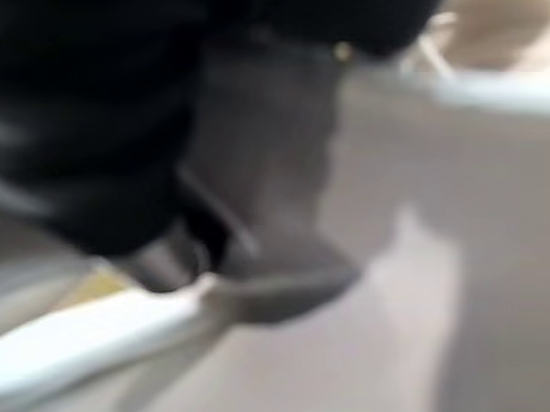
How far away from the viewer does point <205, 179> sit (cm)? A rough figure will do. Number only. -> 9
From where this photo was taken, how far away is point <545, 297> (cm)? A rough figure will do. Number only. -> 8
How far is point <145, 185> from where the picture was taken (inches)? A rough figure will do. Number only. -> 3
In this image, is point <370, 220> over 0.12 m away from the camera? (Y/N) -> N
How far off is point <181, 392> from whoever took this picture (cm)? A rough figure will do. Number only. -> 10
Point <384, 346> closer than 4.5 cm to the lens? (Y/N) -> N
